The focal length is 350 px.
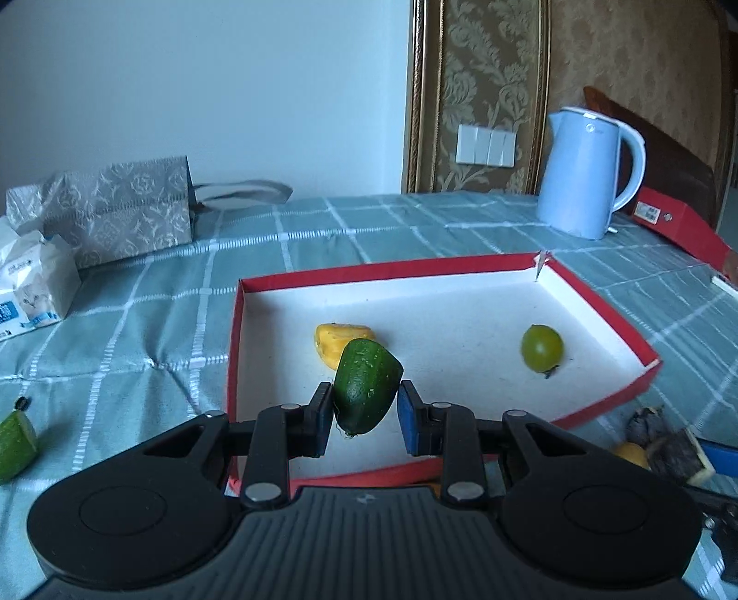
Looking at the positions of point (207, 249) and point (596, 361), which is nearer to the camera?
point (596, 361)

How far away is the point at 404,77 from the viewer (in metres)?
0.582

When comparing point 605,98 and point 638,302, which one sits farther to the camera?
point 605,98

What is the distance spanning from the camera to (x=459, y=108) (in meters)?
0.644

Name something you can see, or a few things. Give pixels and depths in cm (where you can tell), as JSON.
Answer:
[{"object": "blue kettle", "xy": [586, 176], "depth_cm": 48.2}, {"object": "grey gift bag", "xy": [120, 208], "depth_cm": 34.9}, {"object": "red tray", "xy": [461, 269], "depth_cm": 32.9}, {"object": "red box", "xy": [678, 226]}, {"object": "round green fruit", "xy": [542, 349], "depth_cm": 22.8}, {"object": "tissue pack", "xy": [35, 282]}]

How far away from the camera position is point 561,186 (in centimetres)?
51.8

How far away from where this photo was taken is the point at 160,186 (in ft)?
1.195

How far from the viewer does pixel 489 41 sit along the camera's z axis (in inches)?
22.39

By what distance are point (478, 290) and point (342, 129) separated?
0.488m

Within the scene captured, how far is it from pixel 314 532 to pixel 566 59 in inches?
45.64

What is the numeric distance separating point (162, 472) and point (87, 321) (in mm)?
314

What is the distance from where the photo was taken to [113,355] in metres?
0.231

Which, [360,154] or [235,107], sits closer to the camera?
[235,107]

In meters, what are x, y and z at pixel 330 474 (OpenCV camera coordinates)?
(-0.019, 0.090, 0.171)

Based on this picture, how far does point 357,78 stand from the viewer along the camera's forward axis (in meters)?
0.586

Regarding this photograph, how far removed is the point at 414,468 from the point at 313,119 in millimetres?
658

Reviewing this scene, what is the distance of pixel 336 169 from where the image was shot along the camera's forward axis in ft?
2.230

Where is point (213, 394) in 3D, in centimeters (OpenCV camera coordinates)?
(-10.3, 5.9, 21.3)
